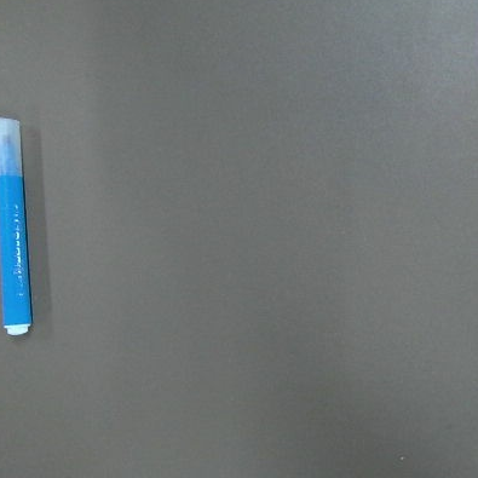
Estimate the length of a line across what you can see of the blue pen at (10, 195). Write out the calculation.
Actual size ~ 13.4 cm
Endpoints: (6, 118), (18, 335)
Size in pixels = sqrt((18 - 6)**2 + (335 - 118)**2) = 217 px
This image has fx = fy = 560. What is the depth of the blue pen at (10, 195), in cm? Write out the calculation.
Depth = focal length * actual size / size in pixels = 560 * 13.4 / 217 = 34.6 cm
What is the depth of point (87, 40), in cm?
35.1
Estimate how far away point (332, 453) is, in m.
0.33
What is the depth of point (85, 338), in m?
0.35
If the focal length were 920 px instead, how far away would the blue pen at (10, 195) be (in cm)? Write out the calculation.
Depth = focal length * actual size / size in pixels = 920 * 13.4 / 217 = 56.8 cm
